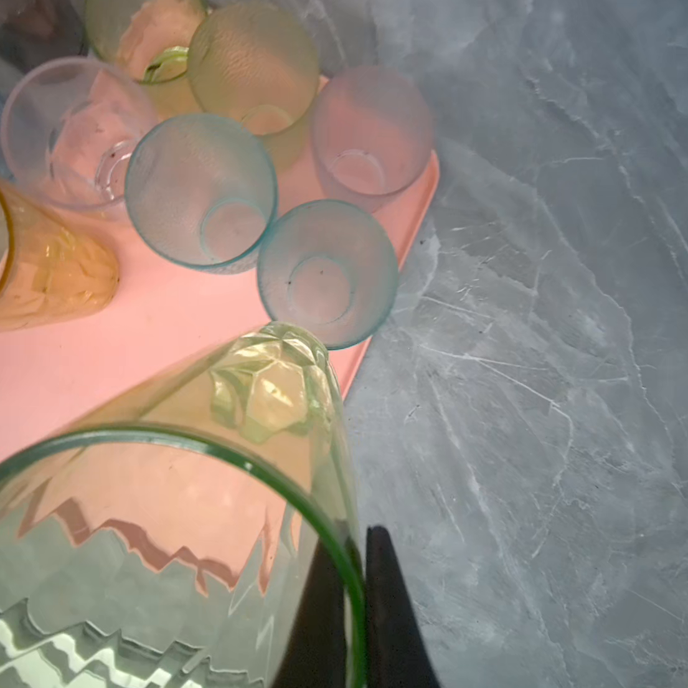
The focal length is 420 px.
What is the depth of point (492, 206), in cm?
37.7
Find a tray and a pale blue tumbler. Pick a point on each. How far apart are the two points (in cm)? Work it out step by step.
Tray: pixel (18, 385), depth ~ 31.6 cm
Pale blue tumbler: pixel (325, 254), depth ~ 23.6 cm
Gap across the image ~ 25.2 cm
Depth gap = 31.6 - 23.6 = 8.0 cm
Straight-line distance = sqrt(gap across the image**2 + depth gap**2) = sqrt(25.2**2 + 8.0**2) = 26.4 cm
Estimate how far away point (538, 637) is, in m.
0.371
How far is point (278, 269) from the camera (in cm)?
23.2
